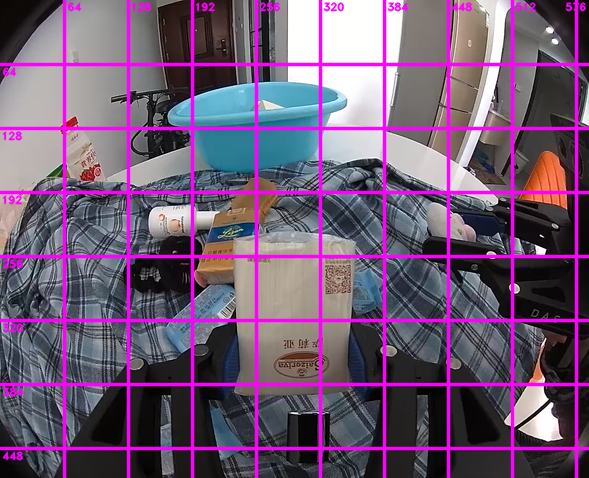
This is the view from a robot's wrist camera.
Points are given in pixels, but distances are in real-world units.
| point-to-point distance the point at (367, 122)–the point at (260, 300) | 204 cm |
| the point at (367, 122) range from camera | 167 cm |
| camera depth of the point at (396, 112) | 154 cm |
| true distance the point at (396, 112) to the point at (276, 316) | 208 cm |
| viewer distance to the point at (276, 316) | 9 cm |
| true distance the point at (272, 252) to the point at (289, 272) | 1 cm |
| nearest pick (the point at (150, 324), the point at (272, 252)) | The point at (272, 252) |
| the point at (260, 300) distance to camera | 9 cm |
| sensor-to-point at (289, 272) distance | 9 cm |
